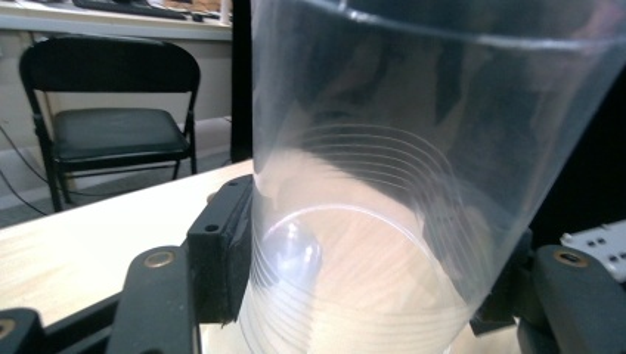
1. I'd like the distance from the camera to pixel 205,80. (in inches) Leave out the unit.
66.2
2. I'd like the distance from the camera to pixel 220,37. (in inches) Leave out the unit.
61.2
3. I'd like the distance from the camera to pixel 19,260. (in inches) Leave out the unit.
13.0
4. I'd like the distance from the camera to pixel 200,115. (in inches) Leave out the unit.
69.6
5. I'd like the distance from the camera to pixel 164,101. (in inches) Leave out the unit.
58.8
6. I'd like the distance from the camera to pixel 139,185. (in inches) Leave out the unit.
57.0
